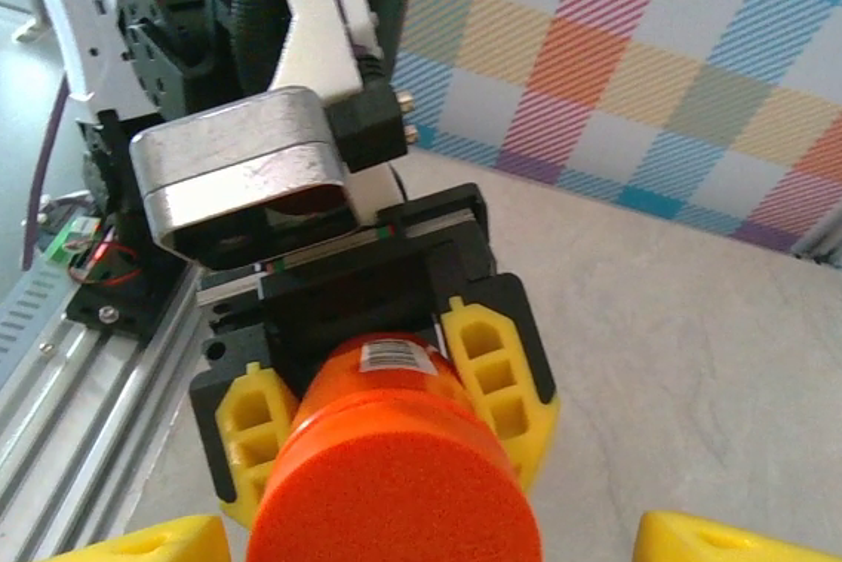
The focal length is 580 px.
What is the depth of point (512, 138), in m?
0.741
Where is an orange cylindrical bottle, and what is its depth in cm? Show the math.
Location: (395, 555)
Edge pixels: (260, 508), (529, 508)
Span in pixels = 529 - 260 = 269 px
Physical span: about 4.2 cm
Distance = focal length * physical span / span in pixels = 580 * 4.2 / 269 = 9.1 cm
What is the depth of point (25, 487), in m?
0.385
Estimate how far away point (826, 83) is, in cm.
63.2
